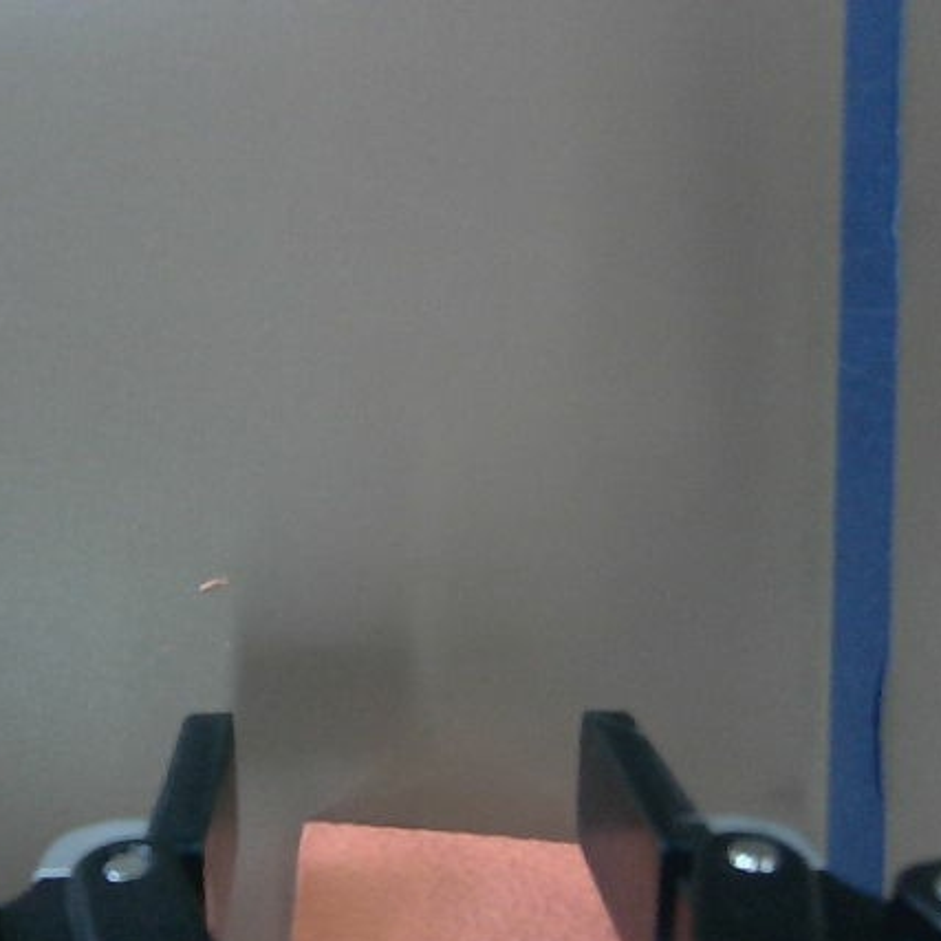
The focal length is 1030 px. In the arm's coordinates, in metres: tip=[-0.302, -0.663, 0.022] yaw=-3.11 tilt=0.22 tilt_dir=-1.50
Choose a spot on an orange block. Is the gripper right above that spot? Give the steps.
Orange block: at (461, 939)
Where the gripper would land: (405, 746)
Error right in the picture ~ 0.006 m
Error up in the picture ~ -0.014 m
Picture right, in the arm's axes = (cos(yaw), sin(yaw)) = (cos(-3.11), sin(-3.11)) = (-1.000, -0.032)
Picture up, in the arm's axes = (-sin(yaw), cos(yaw)) = (0.032, -1.000)
Move = error right * picture right + error up * picture up = 0.006 * (-1.000, -0.032) + (-0.014) * (0.032, -1.000) = (-0.006, 0.014) m
Goal = tip + move = (-0.302, -0.663) + (-0.006, 0.014) = (-0.308, -0.649) m
Length of the move = sqrt((-0.006)**2 + 0.014**2) = 0.015 m
Lined up (within 0.02 m)? 0.015 < 0.02, so yes
